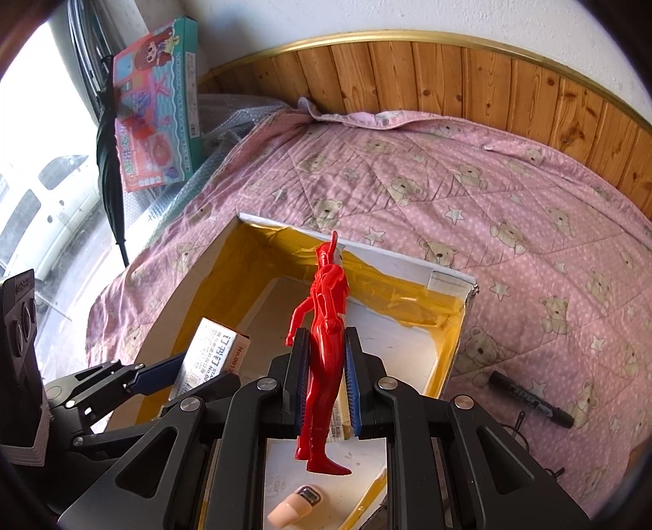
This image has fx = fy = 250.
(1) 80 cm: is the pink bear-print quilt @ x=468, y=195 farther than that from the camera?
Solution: No.
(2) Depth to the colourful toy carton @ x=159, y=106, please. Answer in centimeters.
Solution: Approximately 44.1 cm.
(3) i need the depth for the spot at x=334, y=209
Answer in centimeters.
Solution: Approximately 36.4 cm.
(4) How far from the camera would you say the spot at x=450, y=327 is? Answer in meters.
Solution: Approximately 0.185 m.
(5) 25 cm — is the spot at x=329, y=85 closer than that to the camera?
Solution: No.
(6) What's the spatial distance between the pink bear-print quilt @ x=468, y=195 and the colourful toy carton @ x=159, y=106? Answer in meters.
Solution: Approximately 0.721 m.
